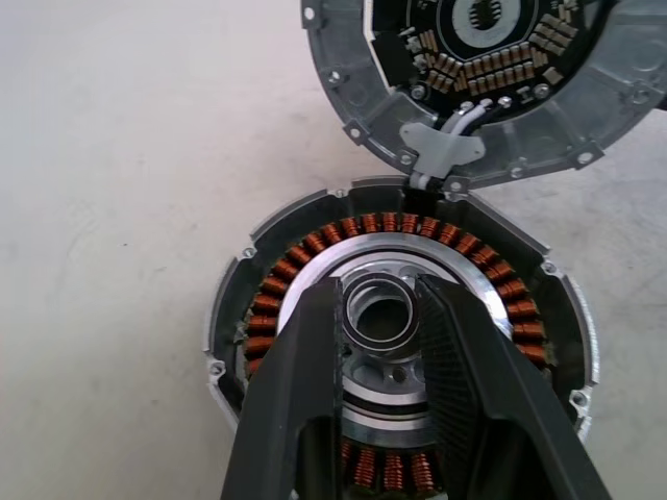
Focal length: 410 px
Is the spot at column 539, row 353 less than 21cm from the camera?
yes
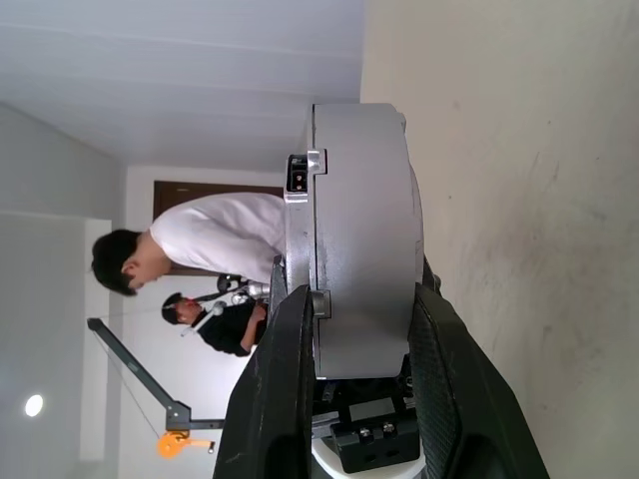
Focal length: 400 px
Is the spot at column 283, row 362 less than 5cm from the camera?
no
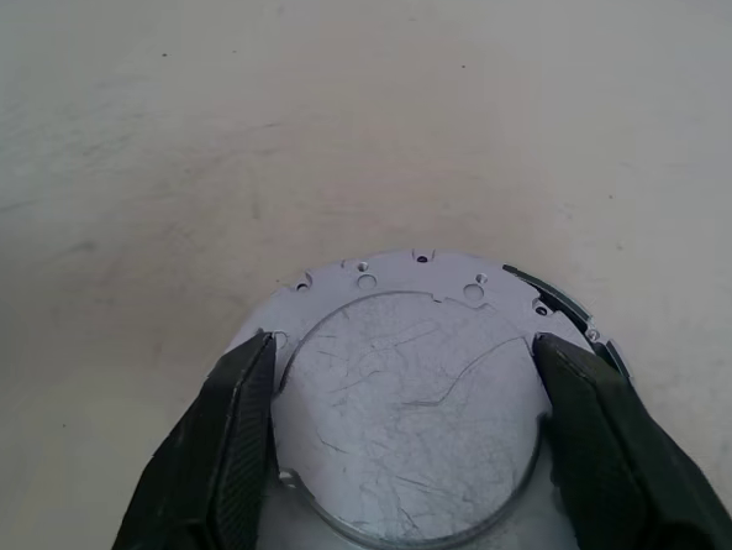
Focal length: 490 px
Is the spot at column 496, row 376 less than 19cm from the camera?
yes
